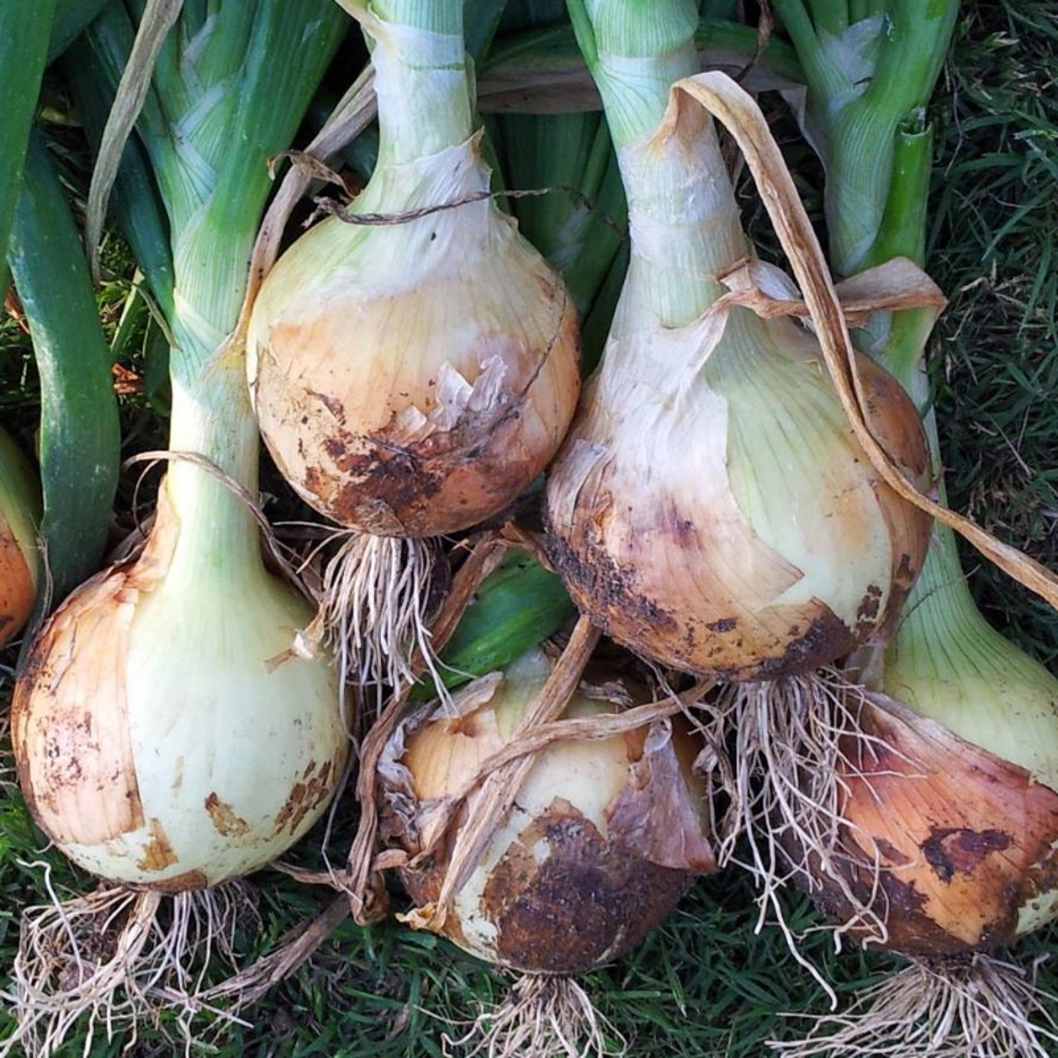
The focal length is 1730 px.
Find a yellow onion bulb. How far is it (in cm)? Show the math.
Position in the image: (414, 355)
Edge pixels: (382, 533), (450, 148)
Apparent size = √((450 − 382)² + (533 − 148)²) = 391 px
Real size ≈ 9.7 cm
Distance = focal length × real size ÷ apparent size = 1730 × 9.7 ÷ 391 = 42.9 cm
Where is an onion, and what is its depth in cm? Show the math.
Position in the image: (176, 722)
Edge pixels: (165, 500), (173, 889)
Apparent size = √((173 − 165)² + (889 − 500)²) = 389 px
Real size ≈ 10.8 cm
Distance = focal length × real size ÷ apparent size = 1730 × 10.8 ÷ 389 = 48.0 cm
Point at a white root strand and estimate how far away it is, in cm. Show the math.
Position in the image: (791, 794)
Edge pixels: (765, 683), (836, 1003)
Apparent size = √((836 − 765)² + (1003 − 683)²) = 328 px
Real size ≈ 9.4 cm
Distance = focal length × real size ÷ apparent size = 1730 × 9.4 ÷ 328 = 49.6 cm
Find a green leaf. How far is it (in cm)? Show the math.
Position in the image: (64, 380)
Edge pixels: (36, 138), (83, 578)
Apparent size = √((83 − 36)² + (578 − 138)²) = 443 px
Real size ≈ 12.6 cm
Distance = focal length × real size ÷ apparent size = 1730 × 12.6 ÷ 443 = 49.2 cm
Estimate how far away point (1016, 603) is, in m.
0.545
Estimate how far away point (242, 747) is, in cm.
47.6
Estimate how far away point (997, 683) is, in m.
0.492
